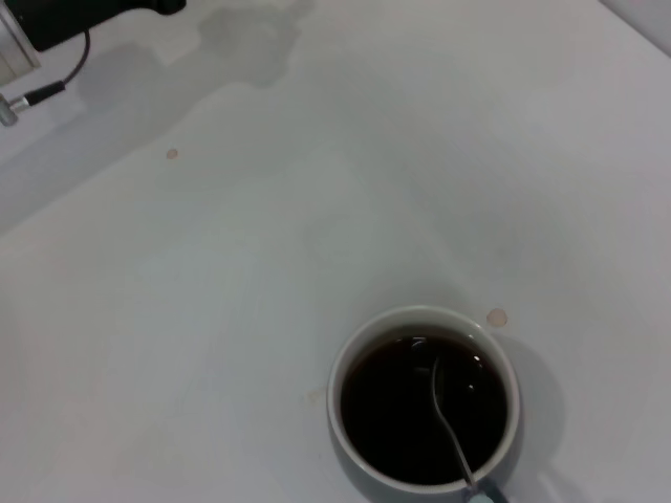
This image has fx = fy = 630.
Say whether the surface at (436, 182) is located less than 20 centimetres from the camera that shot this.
no

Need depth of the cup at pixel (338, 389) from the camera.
29.0 centimetres

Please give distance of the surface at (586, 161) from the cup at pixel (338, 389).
22.7 centimetres

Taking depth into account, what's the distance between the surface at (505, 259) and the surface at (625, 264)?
6.6 centimetres

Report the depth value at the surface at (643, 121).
41.0 centimetres

